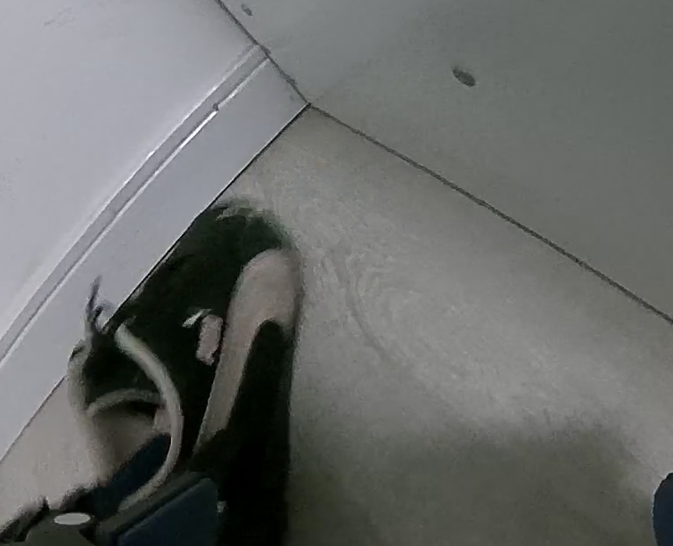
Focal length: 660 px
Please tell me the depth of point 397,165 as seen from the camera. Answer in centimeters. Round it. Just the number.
39
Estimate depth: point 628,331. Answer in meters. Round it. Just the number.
0.24
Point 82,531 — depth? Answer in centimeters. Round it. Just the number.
9
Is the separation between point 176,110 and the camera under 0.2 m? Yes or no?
no
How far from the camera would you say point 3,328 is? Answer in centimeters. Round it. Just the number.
47
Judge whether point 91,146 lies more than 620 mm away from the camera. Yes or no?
no
